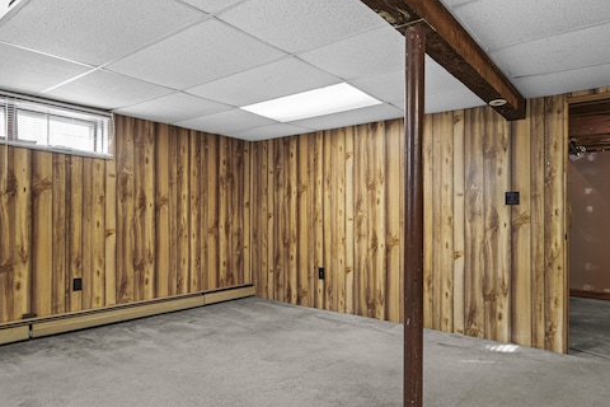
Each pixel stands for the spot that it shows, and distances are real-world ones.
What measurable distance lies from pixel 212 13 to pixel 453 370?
278 centimetres

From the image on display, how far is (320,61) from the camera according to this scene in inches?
113

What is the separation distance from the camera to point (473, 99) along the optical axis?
358 cm

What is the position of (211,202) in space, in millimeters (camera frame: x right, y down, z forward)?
(-1186, -6, 5388)

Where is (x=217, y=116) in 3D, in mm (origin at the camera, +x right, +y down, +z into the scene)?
(-916, -928, 4489)

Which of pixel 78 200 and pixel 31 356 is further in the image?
pixel 78 200

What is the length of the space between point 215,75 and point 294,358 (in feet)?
7.45

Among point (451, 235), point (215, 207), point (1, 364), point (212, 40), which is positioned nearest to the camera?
point (212, 40)

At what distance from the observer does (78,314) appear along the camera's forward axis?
4.19m

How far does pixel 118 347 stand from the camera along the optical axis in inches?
141

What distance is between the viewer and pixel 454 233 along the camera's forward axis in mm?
3932

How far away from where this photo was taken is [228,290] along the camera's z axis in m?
5.48

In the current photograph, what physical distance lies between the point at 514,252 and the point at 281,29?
9.01ft

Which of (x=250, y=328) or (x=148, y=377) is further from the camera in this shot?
(x=250, y=328)

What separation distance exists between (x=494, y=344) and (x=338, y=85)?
2.64m

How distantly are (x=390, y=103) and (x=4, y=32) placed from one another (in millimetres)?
2874

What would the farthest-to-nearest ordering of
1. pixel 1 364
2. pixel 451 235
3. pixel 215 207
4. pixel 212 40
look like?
pixel 215 207 > pixel 451 235 > pixel 1 364 > pixel 212 40

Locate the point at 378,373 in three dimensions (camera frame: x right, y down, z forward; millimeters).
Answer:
(523, 1206, 2849)

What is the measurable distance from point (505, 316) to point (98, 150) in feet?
14.2

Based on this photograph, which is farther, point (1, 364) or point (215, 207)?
point (215, 207)

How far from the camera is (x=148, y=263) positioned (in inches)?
187

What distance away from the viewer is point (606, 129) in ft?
16.8

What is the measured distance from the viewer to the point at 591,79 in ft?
9.81
